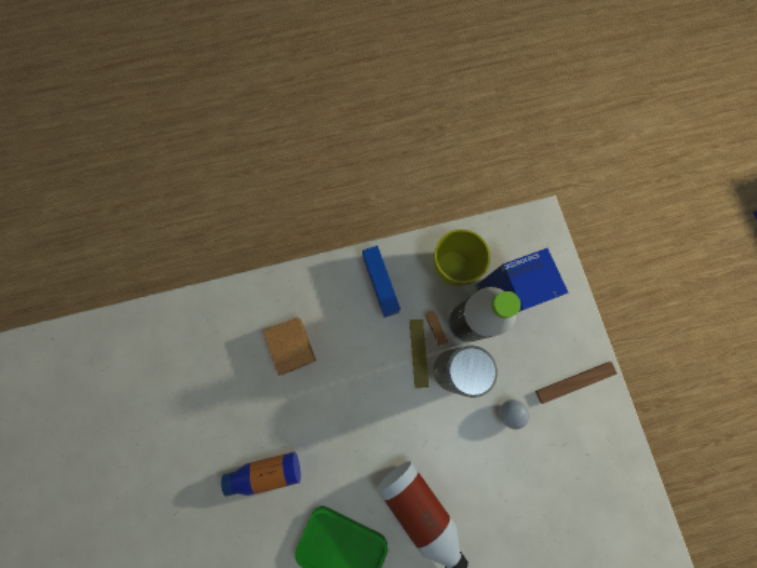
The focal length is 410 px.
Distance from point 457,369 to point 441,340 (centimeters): 11.6 centimeters
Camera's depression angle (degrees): 78°
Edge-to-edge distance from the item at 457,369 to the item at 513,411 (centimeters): 5.1 centimeters
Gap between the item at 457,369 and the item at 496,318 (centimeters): 1.5 centimeters
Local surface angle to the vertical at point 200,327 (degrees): 90°
